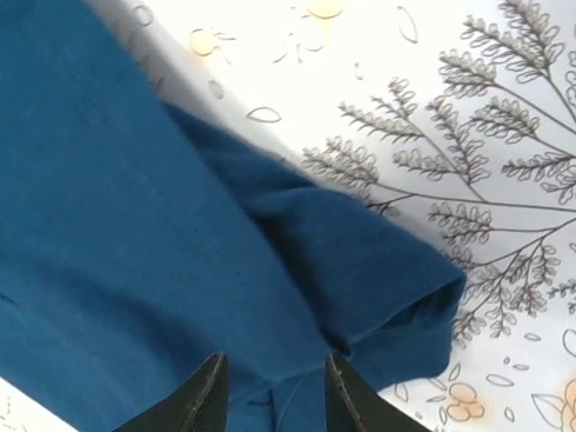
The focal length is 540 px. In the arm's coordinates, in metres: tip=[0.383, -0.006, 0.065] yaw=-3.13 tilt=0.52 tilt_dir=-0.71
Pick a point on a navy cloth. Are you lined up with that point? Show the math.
Navy cloth: at (94, 240)
Spot straight below the gripper: (310, 315)
Error right in the image ≈ -0.086 m
Error up in the image ≈ 0.008 m
Image right, in the arm's axes = (cos(yaw), sin(yaw)) = (cos(-3.13), sin(-3.13)) = (-1.000, -0.012)
Image up, in the arm's axes = (-sin(yaw), cos(yaw)) = (0.012, -1.000)
Move = error right × image right + error up × image up = -0.086 × (-1.000, -0.012) + 0.008 × (0.012, -1.000) = (0.086, -0.007) m
Target = tip + move = (0.383, -0.006) + (0.086, -0.007) = (0.469, -0.013) m
Distance to move = √(0.086² + (-0.007)²) = 0.086 m
Lined up (within 0.02 m)? 0.086 ≥ 0.02, so no
